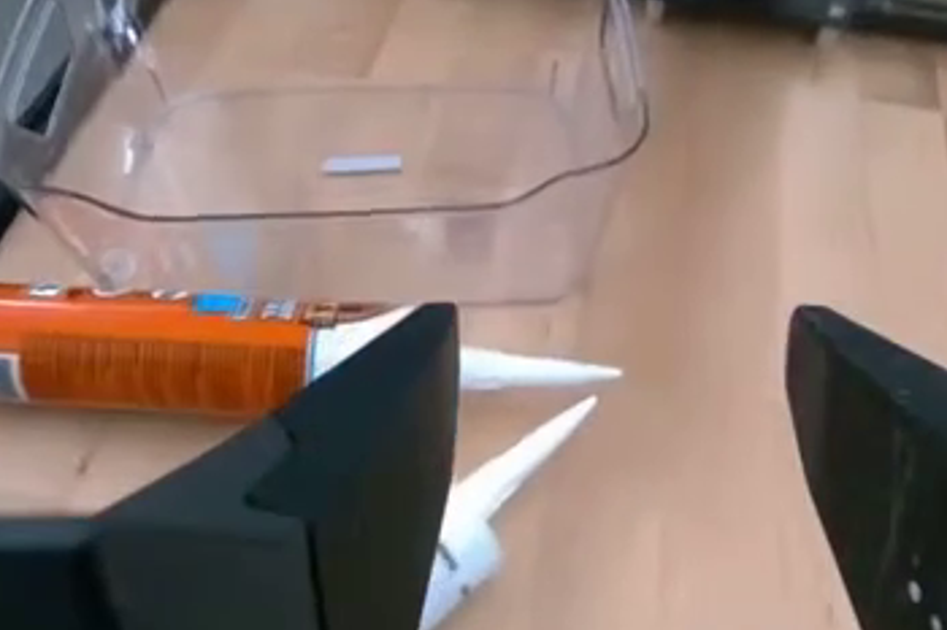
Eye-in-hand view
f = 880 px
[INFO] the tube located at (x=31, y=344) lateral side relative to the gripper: left
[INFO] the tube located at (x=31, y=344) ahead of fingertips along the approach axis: 0.200 metres
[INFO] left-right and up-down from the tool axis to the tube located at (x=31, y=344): left 0.207 metres, down 0.103 metres
